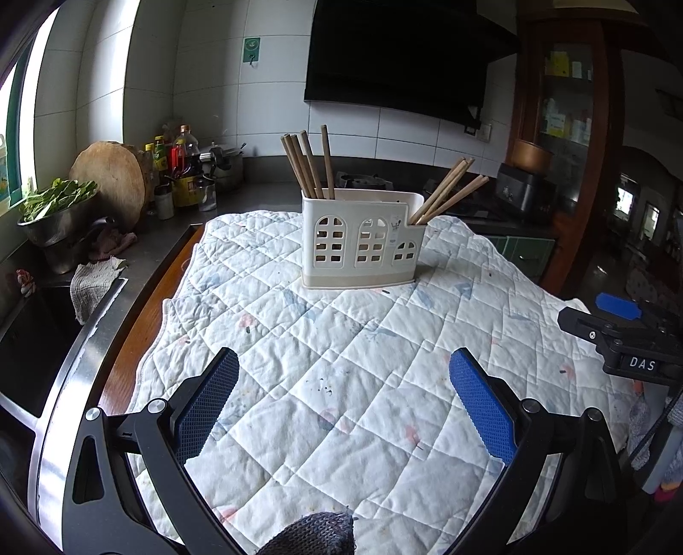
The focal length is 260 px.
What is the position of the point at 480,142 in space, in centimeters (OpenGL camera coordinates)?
(77.6, 75.7, -121.4)

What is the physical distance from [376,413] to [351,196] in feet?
1.016

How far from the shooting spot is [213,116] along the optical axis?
921 mm

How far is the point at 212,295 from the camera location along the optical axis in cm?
37.0

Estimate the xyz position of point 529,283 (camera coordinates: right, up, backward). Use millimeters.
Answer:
(404, -17, -474)

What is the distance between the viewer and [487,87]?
1.027 metres

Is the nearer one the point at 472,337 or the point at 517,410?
the point at 517,410

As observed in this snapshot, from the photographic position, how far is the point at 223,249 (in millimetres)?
492

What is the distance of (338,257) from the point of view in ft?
1.280

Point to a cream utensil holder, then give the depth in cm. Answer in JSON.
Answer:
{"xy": [360, 238], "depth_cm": 37.6}

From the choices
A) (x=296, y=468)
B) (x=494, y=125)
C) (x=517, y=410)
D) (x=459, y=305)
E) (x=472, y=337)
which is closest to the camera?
(x=517, y=410)

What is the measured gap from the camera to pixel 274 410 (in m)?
0.228

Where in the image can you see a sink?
[30,350]

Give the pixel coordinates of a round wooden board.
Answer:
(112, 184)

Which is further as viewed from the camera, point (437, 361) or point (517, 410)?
point (437, 361)

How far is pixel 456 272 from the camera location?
496mm

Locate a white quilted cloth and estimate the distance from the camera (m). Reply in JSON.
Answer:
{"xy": [342, 363], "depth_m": 0.288}

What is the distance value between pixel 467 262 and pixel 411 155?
893 mm

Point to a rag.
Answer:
(92, 287)

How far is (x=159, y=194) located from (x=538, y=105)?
1851mm

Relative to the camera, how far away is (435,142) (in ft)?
3.891

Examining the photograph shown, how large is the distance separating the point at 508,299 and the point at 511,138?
4.472 ft
